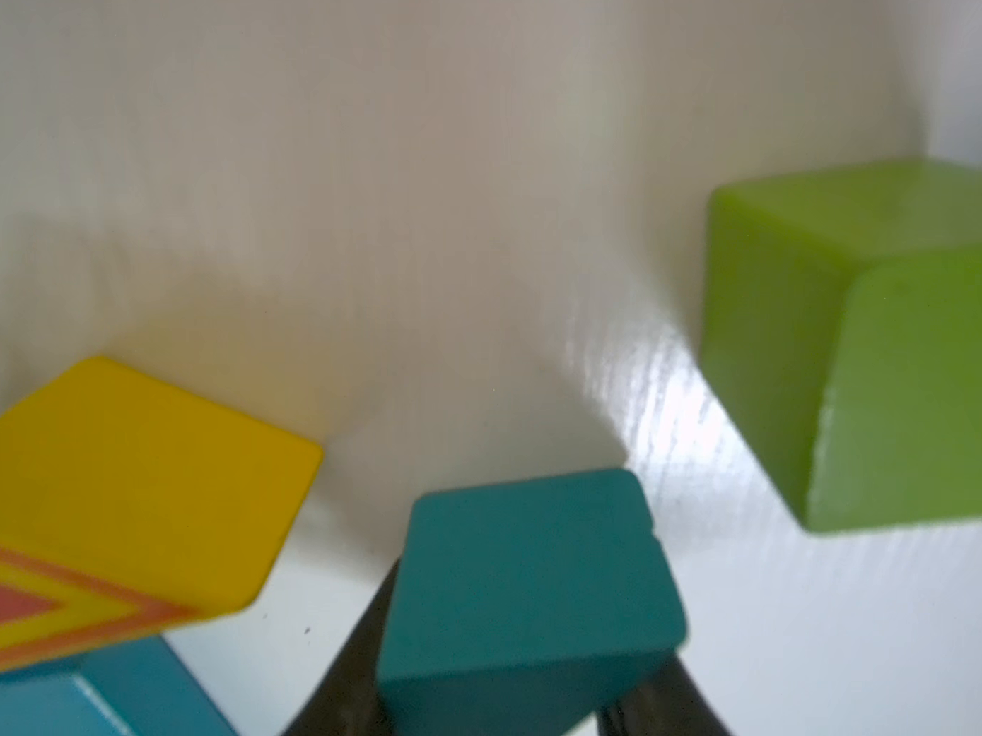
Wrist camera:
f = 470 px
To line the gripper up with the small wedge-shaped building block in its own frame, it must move 2.4cm up.
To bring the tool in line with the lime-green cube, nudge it right.
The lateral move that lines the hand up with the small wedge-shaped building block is 0.3cm right.
